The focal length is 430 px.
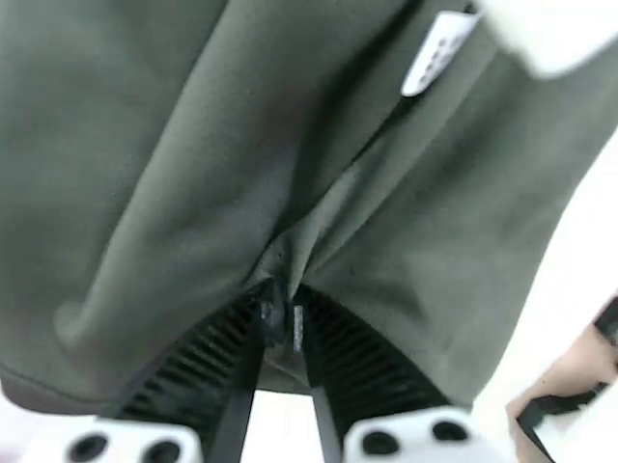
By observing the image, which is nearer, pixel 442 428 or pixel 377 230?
pixel 442 428

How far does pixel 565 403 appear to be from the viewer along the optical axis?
0.18 m

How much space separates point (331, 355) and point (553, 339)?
11.2cm

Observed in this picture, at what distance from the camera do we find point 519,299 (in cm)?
15.4

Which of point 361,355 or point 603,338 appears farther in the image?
point 603,338

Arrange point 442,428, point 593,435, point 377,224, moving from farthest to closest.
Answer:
point 593,435 > point 377,224 > point 442,428

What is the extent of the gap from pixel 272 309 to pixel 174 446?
5.1cm

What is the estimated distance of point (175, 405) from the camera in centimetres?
8.2

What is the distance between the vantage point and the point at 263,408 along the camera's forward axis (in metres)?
0.17

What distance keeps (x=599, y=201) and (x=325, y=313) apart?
0.320ft

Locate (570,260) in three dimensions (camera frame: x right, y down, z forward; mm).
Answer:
(89, 10, 150)

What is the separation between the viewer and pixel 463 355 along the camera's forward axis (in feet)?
0.52

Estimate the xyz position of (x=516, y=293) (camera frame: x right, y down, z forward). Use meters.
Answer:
(0.072, 0.022, 0.152)

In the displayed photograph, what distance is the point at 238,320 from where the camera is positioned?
107mm

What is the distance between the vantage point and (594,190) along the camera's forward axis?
13.8 centimetres

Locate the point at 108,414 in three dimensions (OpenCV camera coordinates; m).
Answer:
(-0.036, 0.033, 0.078)

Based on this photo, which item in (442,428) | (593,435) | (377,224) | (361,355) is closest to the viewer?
(442,428)

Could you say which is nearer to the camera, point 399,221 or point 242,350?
point 242,350

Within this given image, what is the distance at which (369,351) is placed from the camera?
0.318ft

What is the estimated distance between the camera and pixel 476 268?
144 millimetres

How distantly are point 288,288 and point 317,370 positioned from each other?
3.3cm

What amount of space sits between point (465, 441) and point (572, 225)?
100mm

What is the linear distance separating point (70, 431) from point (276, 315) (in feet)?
0.19
